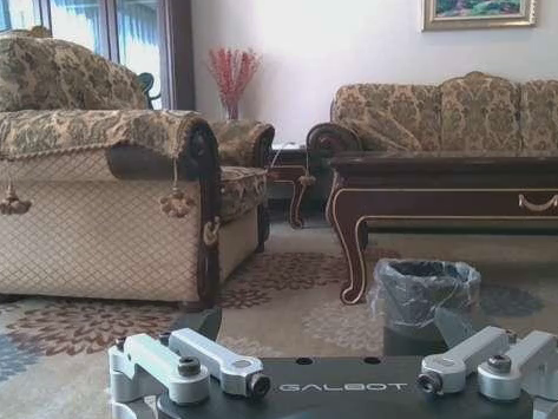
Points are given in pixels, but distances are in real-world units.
| point x=137, y=179 ↔ point x=517, y=306 distance | 1.32 meters. |
| farther target (point x=236, y=91, point x=137, y=179) | Point x=236, y=91. |
| point x=413, y=45 distance from point x=231, y=56 | 1.40 meters. |
| measured distance point x=472, y=257 to point x=236, y=91 | 2.19 meters. |
